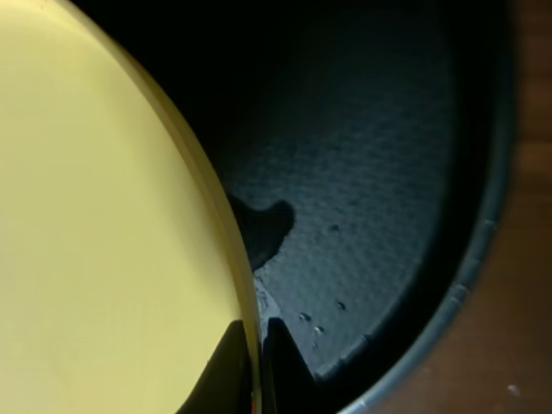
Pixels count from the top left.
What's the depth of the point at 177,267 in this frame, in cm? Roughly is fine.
10 centimetres
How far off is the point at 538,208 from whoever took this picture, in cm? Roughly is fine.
19 centimetres
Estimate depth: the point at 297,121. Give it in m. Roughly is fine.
0.18 metres
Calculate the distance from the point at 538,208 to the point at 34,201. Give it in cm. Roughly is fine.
20 centimetres
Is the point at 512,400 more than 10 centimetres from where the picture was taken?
Yes
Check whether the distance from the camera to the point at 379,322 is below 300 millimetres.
Yes
